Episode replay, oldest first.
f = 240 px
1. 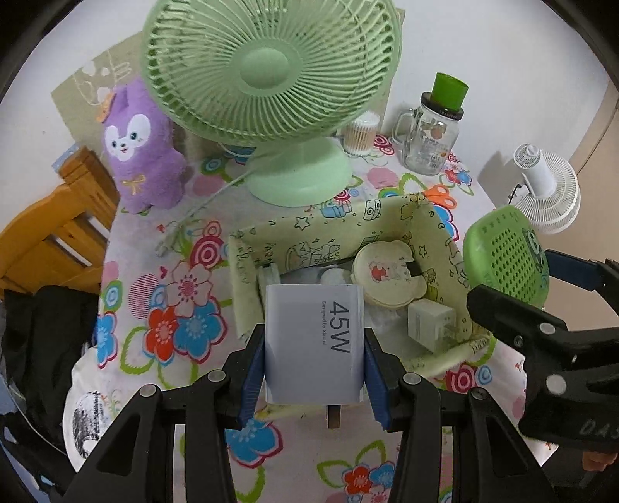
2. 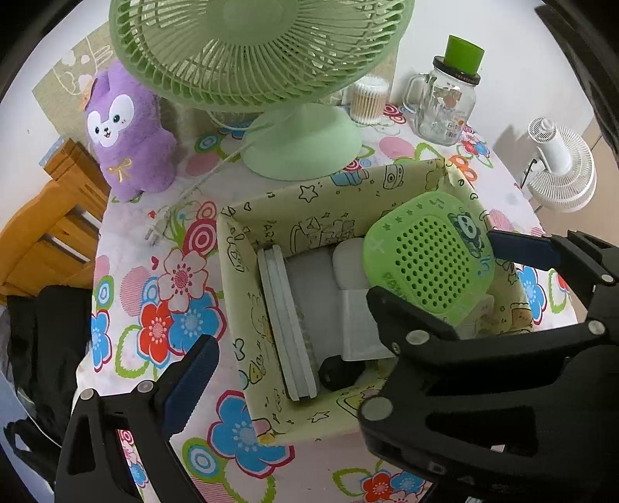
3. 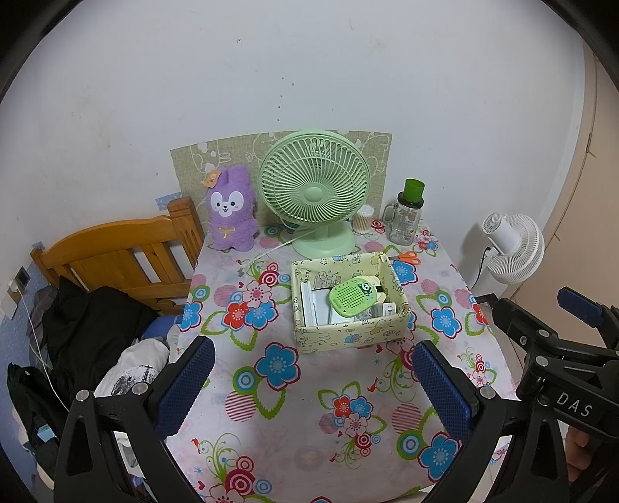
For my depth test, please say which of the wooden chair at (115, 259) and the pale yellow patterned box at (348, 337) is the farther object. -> wooden chair
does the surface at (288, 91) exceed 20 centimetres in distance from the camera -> yes
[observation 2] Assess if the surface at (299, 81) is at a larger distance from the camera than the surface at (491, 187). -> no
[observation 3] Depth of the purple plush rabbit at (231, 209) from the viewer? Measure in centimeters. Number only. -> 55.7
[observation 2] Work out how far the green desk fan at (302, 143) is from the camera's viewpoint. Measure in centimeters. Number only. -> 27.6
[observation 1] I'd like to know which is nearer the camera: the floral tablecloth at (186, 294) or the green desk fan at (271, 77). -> green desk fan
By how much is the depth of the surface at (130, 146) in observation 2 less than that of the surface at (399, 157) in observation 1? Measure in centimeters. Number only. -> 18.0
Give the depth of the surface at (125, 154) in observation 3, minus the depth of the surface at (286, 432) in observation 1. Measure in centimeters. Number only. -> 24.9
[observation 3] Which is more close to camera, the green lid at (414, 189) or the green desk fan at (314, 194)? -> green desk fan
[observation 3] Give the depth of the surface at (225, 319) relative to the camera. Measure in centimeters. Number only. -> 48.2
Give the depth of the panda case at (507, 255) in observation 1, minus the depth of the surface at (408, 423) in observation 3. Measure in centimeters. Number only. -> -22.4
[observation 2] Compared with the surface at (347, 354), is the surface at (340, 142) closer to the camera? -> no
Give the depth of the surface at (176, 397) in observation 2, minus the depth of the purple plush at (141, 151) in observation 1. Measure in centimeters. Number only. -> -16.9
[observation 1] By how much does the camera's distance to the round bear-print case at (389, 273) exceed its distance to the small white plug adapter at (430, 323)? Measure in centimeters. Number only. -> 4.1
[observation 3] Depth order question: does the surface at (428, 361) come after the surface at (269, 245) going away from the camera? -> no
